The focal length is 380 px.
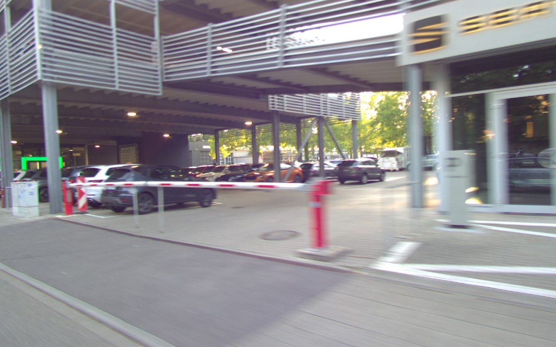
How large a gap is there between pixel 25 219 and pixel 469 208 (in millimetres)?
12364

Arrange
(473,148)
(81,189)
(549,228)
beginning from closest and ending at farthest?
(549,228) < (473,148) < (81,189)

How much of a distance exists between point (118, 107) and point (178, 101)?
4.57m

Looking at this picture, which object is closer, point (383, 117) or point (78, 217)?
point (78, 217)

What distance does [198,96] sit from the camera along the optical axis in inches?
842

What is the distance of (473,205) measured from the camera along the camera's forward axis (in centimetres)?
672

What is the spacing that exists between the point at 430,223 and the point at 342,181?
17997 mm

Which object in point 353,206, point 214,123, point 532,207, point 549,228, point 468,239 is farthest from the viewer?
point 214,123

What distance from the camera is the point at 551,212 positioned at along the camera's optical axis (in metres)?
7.40

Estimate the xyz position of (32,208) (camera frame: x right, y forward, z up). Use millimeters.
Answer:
(-7835, 12018, -1092)

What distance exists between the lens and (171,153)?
40361mm

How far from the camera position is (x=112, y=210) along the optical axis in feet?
41.0

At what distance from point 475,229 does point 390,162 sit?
117 feet

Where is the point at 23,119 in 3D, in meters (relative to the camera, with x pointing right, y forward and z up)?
(-17.23, 25.52, 3.56)

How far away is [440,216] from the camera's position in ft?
26.3

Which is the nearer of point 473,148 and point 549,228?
point 549,228

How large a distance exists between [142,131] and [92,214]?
69.2ft

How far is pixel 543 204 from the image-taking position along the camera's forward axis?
744 centimetres

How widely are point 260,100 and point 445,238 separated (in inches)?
620

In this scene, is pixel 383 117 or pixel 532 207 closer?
pixel 532 207

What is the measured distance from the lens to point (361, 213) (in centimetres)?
880

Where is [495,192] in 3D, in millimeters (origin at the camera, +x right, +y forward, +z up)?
(4436, 7914, -379)

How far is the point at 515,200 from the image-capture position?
777cm
